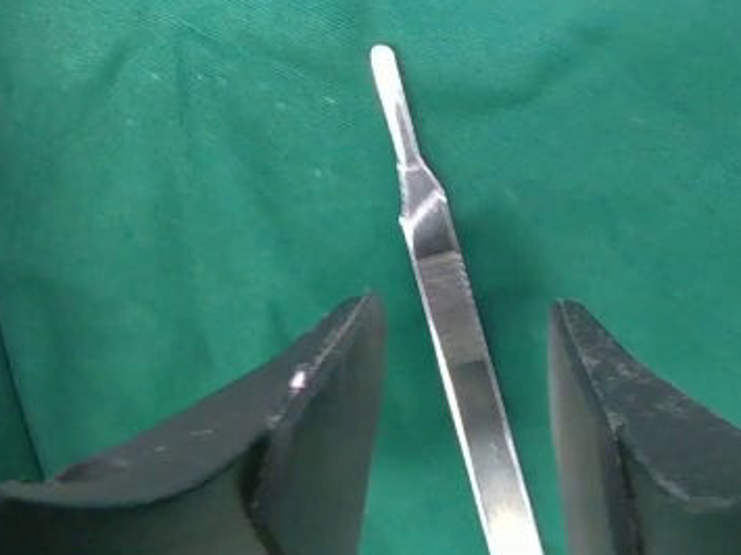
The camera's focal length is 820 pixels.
slim steel instrument (x, y):
(x=416, y=203)
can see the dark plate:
no
